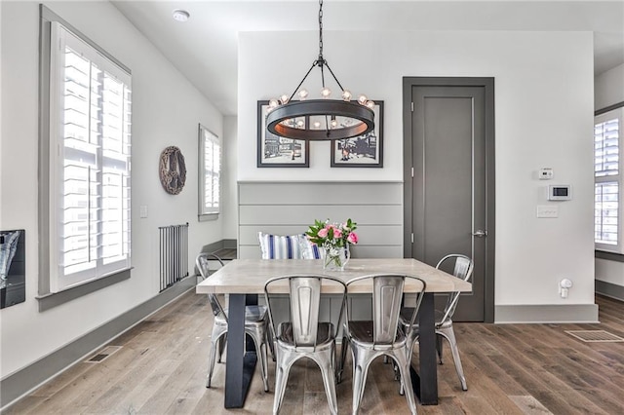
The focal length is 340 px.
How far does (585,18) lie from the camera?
3.45 m

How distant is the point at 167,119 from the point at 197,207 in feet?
4.99

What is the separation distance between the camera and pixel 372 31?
370 centimetres

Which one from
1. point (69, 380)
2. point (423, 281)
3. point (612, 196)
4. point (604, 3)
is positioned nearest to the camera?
point (423, 281)

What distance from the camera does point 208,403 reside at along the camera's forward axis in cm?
220

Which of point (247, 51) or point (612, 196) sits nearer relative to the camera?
point (247, 51)

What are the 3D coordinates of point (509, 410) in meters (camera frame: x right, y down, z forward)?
(1.21, 1.25, 2.11)

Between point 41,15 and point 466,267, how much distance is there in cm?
352

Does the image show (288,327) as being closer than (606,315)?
Yes

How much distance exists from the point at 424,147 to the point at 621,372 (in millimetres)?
2511

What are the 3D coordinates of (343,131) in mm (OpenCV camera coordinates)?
(244, -590, 2645)

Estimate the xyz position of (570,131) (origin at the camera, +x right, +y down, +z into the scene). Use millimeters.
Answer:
(2840, -840, 3764)

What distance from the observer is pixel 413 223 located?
377cm

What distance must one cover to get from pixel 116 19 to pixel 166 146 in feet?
4.90

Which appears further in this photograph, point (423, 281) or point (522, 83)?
point (522, 83)

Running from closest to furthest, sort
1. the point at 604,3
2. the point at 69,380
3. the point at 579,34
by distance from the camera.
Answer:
the point at 69,380, the point at 604,3, the point at 579,34

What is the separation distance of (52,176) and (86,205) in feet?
1.24

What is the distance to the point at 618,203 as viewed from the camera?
4.41 metres

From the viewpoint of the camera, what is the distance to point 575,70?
3.76 metres

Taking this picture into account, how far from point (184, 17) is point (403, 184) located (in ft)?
9.08

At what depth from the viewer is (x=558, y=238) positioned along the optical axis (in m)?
3.77

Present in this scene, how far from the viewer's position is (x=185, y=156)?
16.4ft

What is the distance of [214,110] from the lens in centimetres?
636
